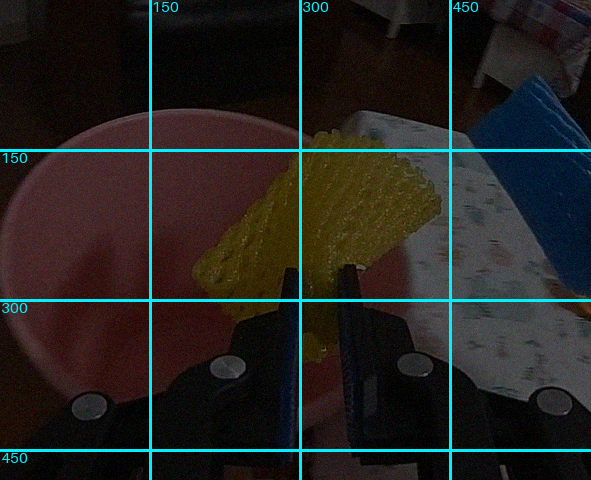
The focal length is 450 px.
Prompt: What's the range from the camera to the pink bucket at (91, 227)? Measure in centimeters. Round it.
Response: Roughly 29 centimeters.

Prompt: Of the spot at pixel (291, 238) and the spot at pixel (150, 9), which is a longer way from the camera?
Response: That would be the spot at pixel (150, 9).

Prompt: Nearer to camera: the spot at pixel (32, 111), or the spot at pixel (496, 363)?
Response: The spot at pixel (496, 363), it seems.

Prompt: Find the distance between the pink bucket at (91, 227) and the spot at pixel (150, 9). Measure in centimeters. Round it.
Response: Approximately 84 centimeters.

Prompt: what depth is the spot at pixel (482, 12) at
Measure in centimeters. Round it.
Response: Its depth is about 201 centimeters.

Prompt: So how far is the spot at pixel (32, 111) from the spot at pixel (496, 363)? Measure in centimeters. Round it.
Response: Best guess: 130 centimeters.

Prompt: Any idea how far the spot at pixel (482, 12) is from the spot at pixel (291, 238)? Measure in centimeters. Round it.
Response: My estimate is 242 centimeters.

